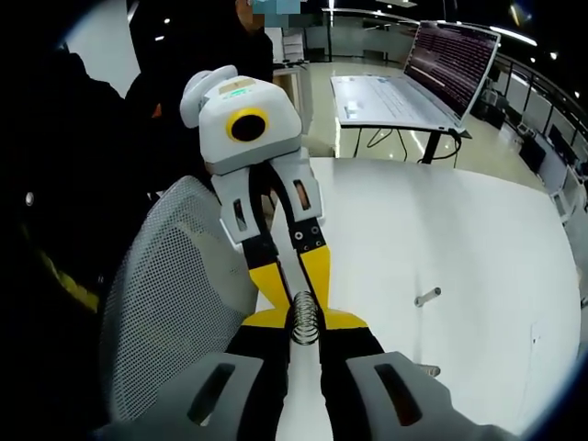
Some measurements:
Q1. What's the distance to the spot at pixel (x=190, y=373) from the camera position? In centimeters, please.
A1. 4.3cm, roughly.

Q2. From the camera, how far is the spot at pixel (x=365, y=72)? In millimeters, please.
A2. The depth is 3675mm.

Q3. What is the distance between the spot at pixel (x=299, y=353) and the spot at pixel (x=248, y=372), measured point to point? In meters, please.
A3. Approximately 0.213m.

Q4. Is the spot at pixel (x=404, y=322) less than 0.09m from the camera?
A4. no

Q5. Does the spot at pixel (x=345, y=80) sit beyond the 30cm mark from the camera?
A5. yes

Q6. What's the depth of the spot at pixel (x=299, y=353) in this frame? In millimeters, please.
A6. Maybe 219mm.

